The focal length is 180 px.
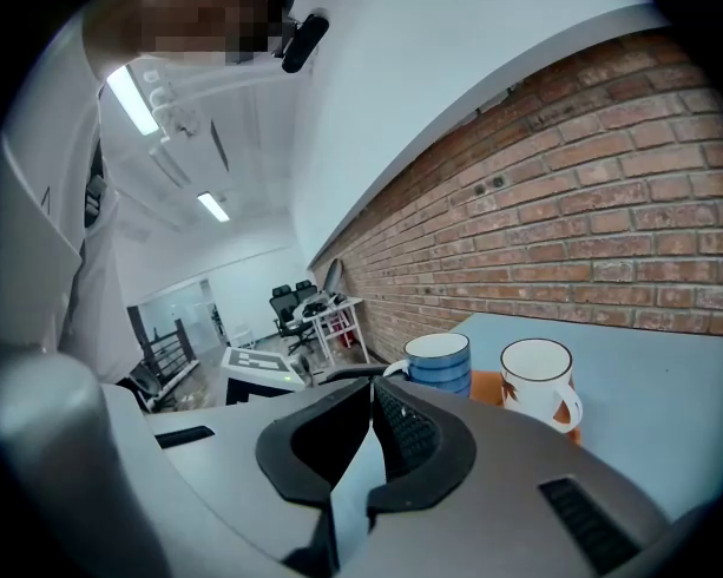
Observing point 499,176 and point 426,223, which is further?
point 426,223

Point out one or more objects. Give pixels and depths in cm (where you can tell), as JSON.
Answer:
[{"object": "blue cup", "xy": [440, 361], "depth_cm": 15.6}, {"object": "white mug", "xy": [537, 380]}]

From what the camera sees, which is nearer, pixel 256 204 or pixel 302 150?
pixel 302 150

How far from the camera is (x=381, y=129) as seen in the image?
57.3cm

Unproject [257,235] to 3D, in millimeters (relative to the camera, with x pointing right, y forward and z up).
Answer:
(-2497, 3892, 1291)

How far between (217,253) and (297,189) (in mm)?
2793

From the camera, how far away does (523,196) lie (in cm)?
35.6

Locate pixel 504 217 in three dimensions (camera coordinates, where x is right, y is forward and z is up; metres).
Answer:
(0.429, 0.429, 0.220)

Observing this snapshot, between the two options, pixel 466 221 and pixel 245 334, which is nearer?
pixel 466 221

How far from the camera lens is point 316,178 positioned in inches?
58.54

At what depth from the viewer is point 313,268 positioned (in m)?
3.964

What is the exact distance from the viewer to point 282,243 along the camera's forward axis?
409.7cm

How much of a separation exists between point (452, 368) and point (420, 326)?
2.969 ft

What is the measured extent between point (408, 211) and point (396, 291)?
515 mm

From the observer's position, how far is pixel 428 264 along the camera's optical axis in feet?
2.630

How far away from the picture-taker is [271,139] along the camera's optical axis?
191.4 centimetres

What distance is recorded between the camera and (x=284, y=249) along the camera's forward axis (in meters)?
4.125

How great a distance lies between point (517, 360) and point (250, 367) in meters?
0.264
